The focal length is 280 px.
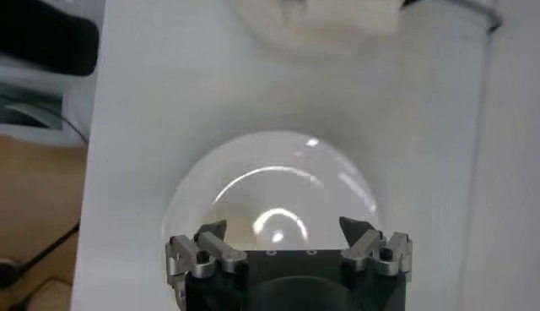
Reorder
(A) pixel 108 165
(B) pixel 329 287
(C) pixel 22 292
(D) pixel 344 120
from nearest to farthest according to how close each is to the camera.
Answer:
(B) pixel 329 287 → (A) pixel 108 165 → (D) pixel 344 120 → (C) pixel 22 292

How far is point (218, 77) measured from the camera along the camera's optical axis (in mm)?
392

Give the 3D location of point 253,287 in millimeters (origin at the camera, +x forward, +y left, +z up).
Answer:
(134, 9, -61)

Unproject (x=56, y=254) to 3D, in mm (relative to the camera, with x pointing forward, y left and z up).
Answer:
(1028, 805, -351)

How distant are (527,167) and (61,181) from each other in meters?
1.321

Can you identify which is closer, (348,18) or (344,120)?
(348,18)

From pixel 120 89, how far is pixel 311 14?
0.934 feet

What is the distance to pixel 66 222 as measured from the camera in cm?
103.0

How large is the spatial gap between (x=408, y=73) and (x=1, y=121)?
3.425 feet

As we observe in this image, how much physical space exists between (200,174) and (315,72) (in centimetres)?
22.3

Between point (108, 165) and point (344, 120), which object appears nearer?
point (108, 165)

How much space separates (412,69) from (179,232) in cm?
42.5

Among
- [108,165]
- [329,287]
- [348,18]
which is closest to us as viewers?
[329,287]

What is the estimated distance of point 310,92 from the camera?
41.4cm

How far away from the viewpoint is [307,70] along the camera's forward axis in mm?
413

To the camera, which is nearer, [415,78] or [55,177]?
[415,78]

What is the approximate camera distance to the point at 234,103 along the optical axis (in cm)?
39.7

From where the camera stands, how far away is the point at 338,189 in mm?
409

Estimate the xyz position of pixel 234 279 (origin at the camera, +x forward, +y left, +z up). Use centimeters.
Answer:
(14.2, 1.9, -6.1)

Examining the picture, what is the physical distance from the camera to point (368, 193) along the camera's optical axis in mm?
406

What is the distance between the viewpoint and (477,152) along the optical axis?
1.480ft

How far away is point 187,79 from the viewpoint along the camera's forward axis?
0.386 metres

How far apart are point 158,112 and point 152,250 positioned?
18.9 cm
